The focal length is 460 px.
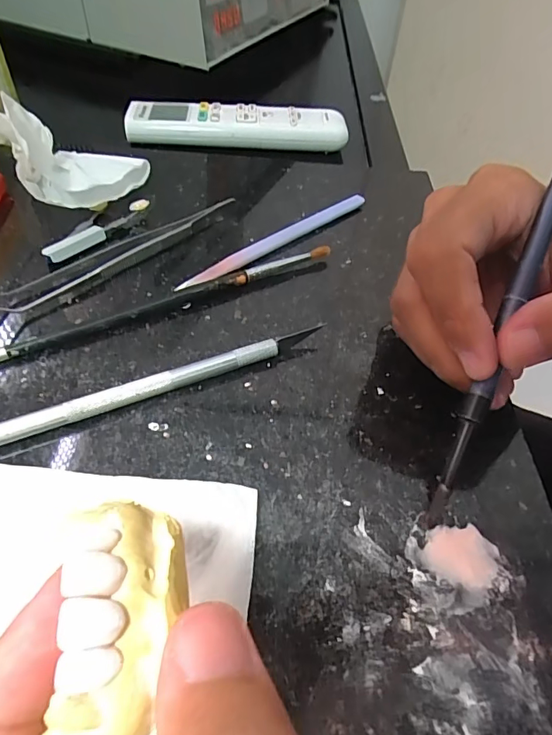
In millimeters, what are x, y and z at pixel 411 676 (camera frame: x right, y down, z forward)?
(38, 87, 128)

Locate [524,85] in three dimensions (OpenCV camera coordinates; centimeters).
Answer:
(55.3, -63.0, 101.5)

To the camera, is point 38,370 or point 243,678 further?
point 38,370

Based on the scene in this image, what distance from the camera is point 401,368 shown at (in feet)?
0.666

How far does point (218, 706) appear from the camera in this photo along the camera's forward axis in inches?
2.70

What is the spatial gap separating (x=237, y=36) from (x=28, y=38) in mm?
209

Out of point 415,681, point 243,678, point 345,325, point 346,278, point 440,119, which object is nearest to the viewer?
point 243,678

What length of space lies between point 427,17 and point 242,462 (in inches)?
41.97

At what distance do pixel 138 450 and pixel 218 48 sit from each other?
40.8 centimetres

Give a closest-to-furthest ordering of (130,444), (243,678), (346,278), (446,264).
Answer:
(243,678)
(446,264)
(130,444)
(346,278)

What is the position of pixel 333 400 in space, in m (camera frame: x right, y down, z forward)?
(0.024, 0.014, 0.189)

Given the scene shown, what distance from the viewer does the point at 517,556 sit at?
0.152 metres

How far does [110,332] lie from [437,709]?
0.593ft

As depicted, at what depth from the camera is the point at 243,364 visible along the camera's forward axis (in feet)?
0.638

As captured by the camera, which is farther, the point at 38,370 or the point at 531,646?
the point at 38,370

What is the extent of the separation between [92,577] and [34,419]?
107 millimetres

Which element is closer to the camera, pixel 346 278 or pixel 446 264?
pixel 446 264

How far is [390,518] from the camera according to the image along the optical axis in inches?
6.22

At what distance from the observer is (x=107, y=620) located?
74mm

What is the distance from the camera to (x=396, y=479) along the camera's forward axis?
168 millimetres

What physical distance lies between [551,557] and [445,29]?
1.105m

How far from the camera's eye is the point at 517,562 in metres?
0.150

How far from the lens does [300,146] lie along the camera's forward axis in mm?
370
